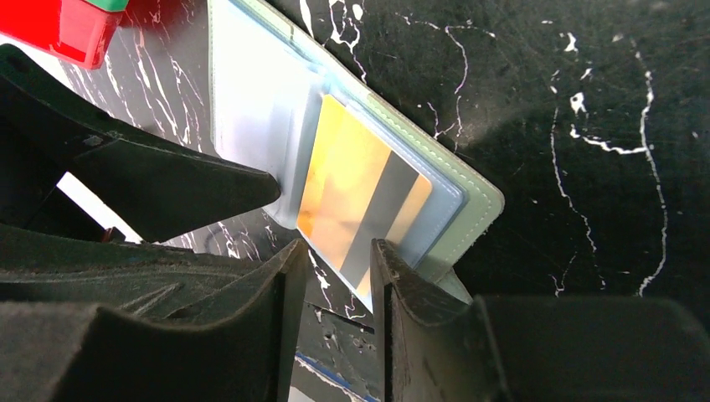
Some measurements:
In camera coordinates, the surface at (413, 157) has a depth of 12 cm.
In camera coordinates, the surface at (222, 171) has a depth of 17 cm.
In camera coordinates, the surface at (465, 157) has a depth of 11 cm.
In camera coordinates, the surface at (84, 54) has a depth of 26 cm.
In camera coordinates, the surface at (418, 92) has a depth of 11 cm.
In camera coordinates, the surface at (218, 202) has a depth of 18 cm.
